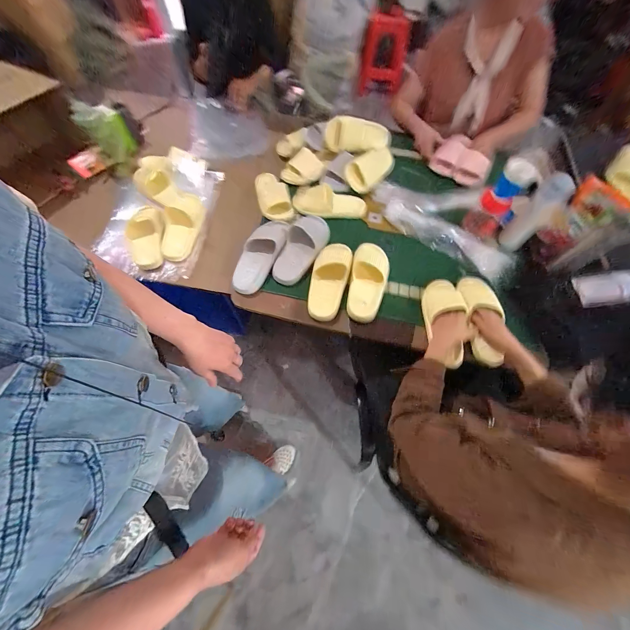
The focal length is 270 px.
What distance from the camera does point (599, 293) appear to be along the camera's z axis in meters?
0.334

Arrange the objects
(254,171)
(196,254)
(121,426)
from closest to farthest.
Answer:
(121,426) < (196,254) < (254,171)

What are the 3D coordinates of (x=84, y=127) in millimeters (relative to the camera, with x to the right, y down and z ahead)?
(-794, -645, 928)

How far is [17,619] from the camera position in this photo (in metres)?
0.160

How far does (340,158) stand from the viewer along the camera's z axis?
951 mm

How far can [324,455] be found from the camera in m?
1.184

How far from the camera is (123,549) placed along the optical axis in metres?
0.351

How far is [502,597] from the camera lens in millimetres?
924

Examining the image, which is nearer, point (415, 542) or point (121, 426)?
point (121, 426)

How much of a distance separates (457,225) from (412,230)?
6.29 inches

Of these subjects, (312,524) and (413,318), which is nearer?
(413,318)

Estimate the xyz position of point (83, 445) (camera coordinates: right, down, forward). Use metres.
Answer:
(-0.171, 0.096, 0.198)

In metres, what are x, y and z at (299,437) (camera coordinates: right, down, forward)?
(-0.071, 0.564, 1.239)

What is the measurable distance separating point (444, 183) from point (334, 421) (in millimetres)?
1106

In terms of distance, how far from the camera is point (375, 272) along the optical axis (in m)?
0.769

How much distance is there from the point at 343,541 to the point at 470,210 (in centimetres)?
127.2

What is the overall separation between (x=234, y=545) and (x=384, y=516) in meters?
0.833

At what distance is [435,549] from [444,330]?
944 millimetres

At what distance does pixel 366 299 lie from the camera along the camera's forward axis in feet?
2.423

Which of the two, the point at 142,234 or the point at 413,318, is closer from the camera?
the point at 413,318

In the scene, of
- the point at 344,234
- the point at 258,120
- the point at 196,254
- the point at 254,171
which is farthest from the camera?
the point at 258,120

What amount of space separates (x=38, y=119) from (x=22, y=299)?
121.9 cm

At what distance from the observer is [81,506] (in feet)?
0.616
